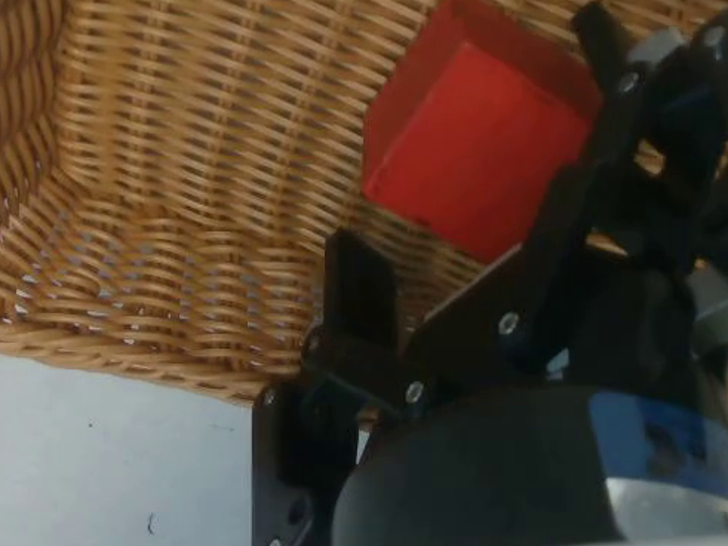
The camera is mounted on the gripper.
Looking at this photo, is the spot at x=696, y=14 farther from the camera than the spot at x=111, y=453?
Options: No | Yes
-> No
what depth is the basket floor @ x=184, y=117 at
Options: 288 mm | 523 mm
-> 288 mm
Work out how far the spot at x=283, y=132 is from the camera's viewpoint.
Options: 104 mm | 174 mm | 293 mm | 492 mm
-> 293 mm
